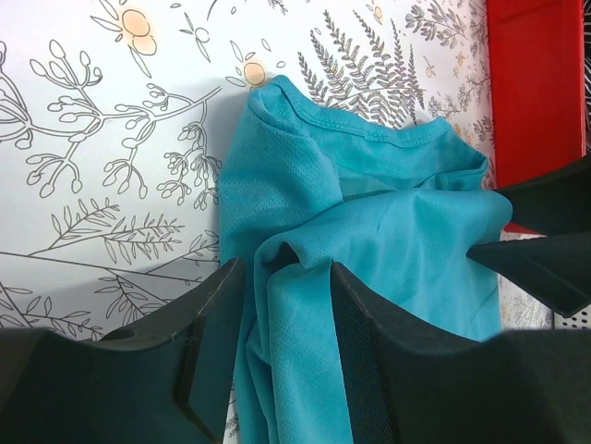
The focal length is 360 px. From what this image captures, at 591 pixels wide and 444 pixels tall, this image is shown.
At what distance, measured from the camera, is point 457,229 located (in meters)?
0.25

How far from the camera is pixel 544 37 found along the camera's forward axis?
1.071ft

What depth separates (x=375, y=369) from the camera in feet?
0.22

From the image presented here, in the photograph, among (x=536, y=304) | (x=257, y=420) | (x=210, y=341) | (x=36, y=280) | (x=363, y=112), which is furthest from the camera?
(x=536, y=304)

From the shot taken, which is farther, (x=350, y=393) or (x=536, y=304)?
(x=536, y=304)

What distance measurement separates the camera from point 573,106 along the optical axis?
31.7 cm

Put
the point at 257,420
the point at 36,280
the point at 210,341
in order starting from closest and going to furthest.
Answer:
the point at 210,341 < the point at 36,280 < the point at 257,420

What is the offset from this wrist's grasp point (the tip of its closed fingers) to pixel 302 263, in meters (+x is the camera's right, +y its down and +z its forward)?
(0.007, -0.002, 0.002)

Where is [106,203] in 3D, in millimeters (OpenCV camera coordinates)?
(-68, -8, 136)

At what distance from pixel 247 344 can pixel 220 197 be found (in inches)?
2.73

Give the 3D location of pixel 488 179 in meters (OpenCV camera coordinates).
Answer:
(0.209, -0.048, 0.377)

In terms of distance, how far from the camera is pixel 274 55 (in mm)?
187

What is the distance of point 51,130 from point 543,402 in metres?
0.15

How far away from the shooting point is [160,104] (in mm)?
149

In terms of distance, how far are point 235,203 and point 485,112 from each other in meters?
0.32

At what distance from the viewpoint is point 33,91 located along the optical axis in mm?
120

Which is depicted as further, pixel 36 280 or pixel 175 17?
pixel 175 17

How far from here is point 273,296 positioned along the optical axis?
0.15 metres

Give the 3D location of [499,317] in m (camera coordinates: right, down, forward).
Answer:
(0.186, 0.081, 0.316)

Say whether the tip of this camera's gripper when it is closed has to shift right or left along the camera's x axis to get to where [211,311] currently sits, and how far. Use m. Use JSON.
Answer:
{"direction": "left", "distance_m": 0.018}

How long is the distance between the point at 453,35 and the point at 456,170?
12.9 centimetres

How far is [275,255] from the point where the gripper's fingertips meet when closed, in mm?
11

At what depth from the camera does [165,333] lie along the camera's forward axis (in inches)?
2.96

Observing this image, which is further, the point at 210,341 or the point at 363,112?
the point at 363,112

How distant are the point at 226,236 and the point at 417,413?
12.0 cm

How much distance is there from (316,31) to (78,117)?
140mm

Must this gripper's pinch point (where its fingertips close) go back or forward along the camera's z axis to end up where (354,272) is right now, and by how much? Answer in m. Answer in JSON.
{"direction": "forward", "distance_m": 0.036}
